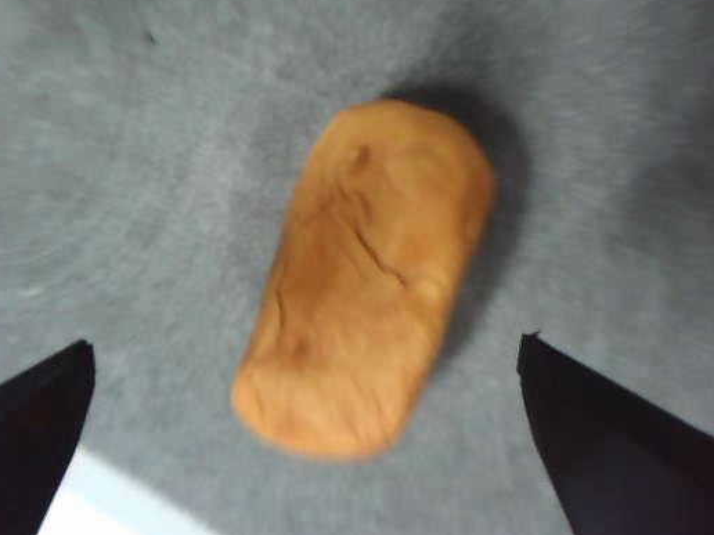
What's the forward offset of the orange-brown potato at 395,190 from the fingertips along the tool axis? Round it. 0.03 metres.
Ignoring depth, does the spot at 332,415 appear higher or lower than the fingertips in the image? Lower.
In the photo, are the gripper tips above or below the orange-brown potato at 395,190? Below.
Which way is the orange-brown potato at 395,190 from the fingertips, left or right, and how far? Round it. 0.02 metres to the right.
